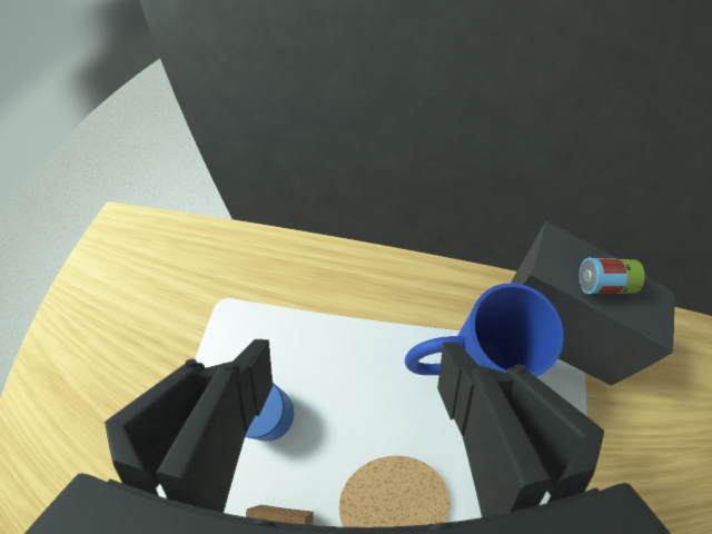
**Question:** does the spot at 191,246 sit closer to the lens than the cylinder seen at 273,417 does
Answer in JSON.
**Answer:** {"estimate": false}

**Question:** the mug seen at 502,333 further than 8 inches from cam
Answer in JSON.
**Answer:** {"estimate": true}

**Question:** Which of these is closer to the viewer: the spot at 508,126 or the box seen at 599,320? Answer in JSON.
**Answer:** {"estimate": "box seen at 599,320"}

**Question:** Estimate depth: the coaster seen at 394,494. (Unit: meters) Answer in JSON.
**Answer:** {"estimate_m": 0.214}

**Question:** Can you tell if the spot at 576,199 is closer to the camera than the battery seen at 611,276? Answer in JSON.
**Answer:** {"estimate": false}

